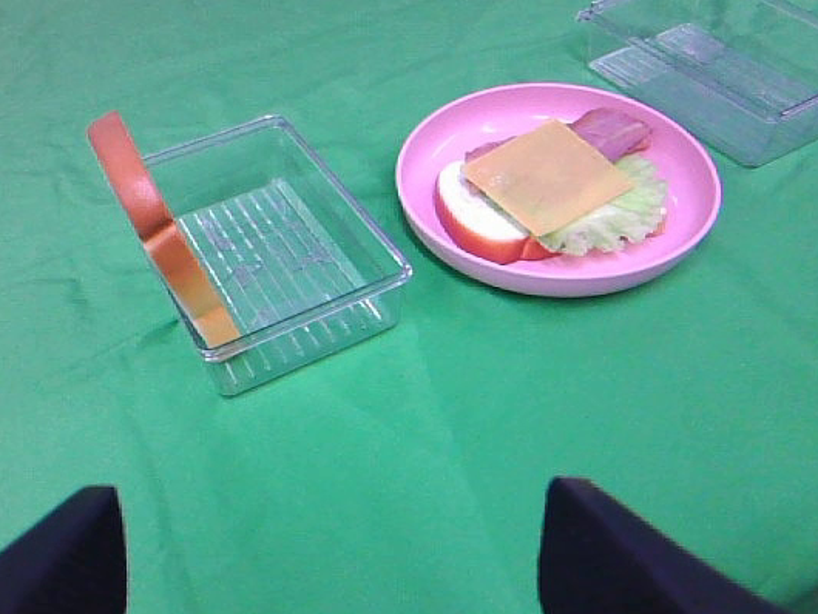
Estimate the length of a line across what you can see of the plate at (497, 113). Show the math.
True size ~ 20.6 cm
Edge pixels: (398, 190), (719, 190)
Apparent size = 719 - 398 = 321 px
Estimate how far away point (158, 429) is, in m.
0.43
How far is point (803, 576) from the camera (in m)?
0.36
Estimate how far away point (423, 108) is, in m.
0.63
